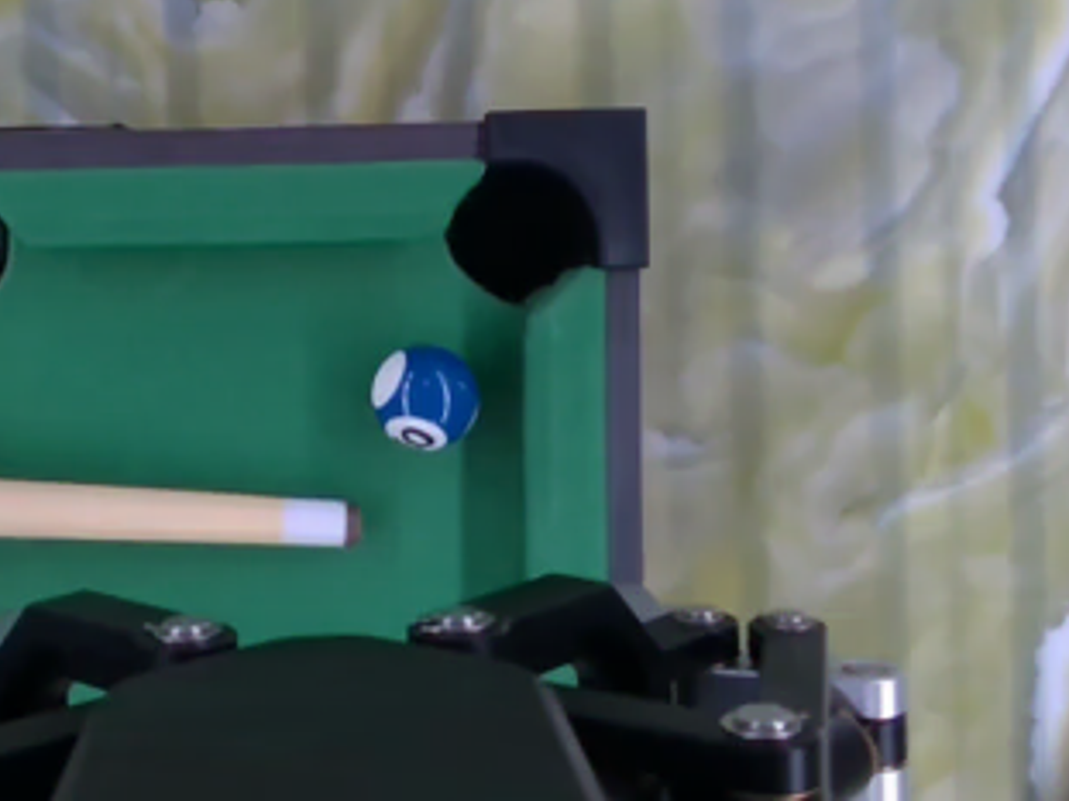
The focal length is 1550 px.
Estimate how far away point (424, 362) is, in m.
0.37
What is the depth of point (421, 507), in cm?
39.3
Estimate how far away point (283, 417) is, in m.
0.39
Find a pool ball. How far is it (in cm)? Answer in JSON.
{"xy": [424, 383], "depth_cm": 36.9}
